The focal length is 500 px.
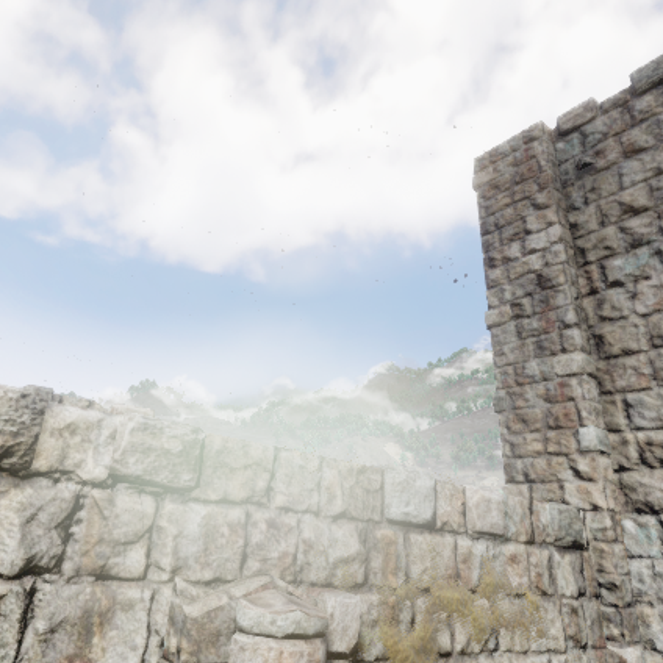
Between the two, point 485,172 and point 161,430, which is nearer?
point 161,430

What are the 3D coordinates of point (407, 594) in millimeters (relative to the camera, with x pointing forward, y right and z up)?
(4293, 582, -2128)

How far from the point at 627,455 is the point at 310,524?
4741 mm

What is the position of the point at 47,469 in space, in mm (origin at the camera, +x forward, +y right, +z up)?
(2759, -1631, -785)

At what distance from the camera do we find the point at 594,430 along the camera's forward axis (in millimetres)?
6696

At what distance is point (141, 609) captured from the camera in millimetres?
2934

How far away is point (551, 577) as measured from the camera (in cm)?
572

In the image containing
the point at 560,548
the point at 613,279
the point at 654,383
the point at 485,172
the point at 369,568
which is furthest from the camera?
the point at 485,172

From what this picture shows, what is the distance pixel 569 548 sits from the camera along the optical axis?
6055 mm

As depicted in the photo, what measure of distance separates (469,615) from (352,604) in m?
1.68

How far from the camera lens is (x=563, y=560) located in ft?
19.6

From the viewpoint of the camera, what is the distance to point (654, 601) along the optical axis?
6160mm

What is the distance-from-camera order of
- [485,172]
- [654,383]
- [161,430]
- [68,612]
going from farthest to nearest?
[485,172], [654,383], [161,430], [68,612]

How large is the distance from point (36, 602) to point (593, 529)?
6107mm

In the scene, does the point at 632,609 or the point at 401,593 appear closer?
the point at 401,593

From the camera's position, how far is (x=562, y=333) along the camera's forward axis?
7.32m

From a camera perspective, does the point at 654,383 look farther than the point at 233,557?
Yes

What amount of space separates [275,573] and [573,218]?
692 centimetres

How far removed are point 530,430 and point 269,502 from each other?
486 centimetres

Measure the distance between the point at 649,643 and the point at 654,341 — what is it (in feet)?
11.2

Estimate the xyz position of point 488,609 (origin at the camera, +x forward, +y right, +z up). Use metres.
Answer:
(4.94, 1.40, -2.53)

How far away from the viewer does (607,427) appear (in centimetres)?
694

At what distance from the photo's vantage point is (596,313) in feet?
24.2
